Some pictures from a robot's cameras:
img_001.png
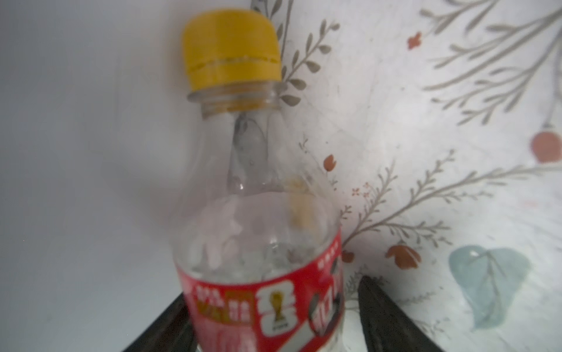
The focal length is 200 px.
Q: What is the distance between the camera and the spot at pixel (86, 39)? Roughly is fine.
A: 5 cm
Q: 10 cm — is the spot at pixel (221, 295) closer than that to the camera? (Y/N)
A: Y
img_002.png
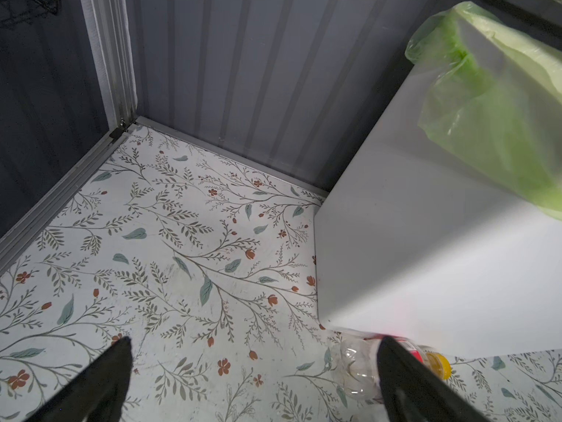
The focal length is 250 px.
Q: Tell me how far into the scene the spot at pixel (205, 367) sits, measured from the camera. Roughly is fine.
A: 29 cm
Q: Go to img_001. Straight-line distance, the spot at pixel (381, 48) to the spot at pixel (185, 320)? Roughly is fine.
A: 12 cm
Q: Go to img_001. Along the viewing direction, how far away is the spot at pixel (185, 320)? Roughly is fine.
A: 8 cm
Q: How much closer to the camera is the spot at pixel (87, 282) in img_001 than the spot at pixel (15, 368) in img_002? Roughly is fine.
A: 15 cm
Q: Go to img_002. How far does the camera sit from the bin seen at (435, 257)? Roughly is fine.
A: 21 cm
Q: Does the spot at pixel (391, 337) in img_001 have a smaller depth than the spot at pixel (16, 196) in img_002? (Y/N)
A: Y
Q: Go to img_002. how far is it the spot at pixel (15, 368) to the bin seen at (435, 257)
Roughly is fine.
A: 41 cm
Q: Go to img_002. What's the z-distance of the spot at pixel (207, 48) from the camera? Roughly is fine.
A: 39 cm
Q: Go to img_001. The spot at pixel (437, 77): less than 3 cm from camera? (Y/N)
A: N
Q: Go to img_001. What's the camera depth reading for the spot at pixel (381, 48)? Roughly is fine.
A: 7 cm
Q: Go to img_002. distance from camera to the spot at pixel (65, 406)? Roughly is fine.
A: 6 cm
